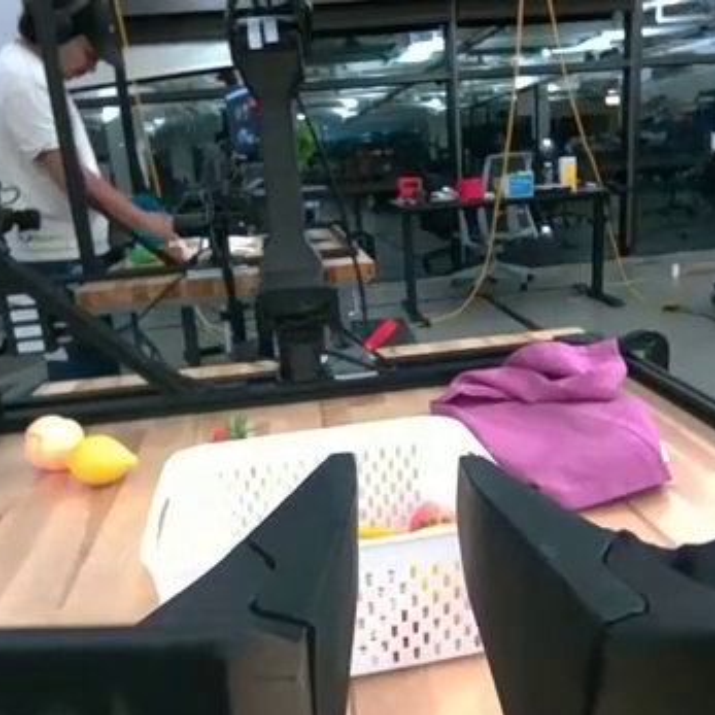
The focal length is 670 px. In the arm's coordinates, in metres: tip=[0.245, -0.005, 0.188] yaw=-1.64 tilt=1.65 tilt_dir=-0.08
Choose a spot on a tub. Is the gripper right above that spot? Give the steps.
Tub: at (406, 505)
Where the gripper would land: below the image
Error right in the image ≈ 0.008 m
Error up in the image ≈ 0.328 m
Image right, in the arm's axes = (cos(yaw), sin(yaw)) = (cos(-1.64), sin(-1.64)) = (-0.069, -0.998)
Image up, in the arm's axes = (-sin(yaw), cos(yaw)) = (0.998, -0.069)
Move = error right * image right + error up * image up = 0.008 * (-0.069, -0.998) + 0.328 * (0.998, -0.069) = (0.327, -0.031) m
New position = tip + move = (0.245, -0.005) + (0.327, -0.031) = (0.572, -0.036) m
Distance to move = sqrt(0.327^2 + (-0.031)^2) = 0.328 m
Lined up (within 0.02 m)? 0.328 >= 0.02, so no
